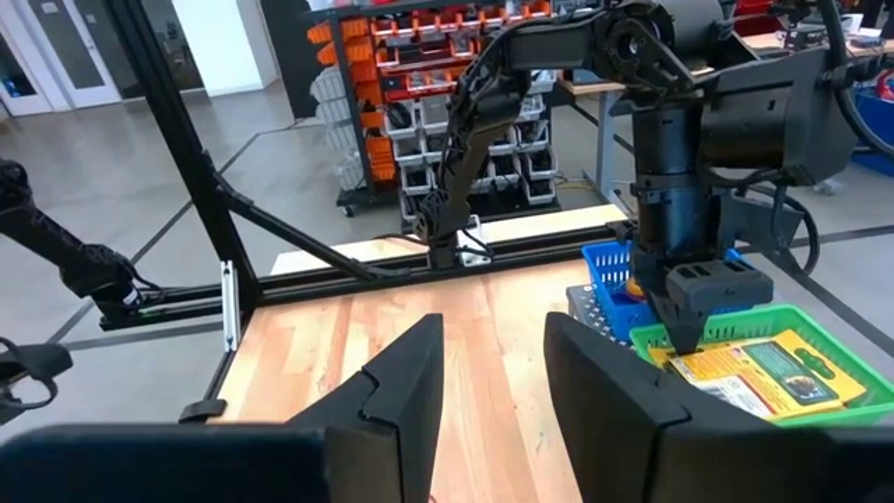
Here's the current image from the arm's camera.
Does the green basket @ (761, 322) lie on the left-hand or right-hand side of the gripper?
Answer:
right
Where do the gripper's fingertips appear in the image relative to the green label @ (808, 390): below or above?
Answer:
above
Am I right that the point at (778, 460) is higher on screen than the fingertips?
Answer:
no
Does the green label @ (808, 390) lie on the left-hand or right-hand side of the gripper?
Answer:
right
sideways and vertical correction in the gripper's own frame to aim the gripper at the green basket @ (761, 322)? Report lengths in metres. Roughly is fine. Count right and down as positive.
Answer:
0.26, 0.14
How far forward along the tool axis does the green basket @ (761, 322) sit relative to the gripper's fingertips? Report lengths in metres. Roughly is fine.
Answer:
0.25
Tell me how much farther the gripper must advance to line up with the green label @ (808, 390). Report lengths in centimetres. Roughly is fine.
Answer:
18
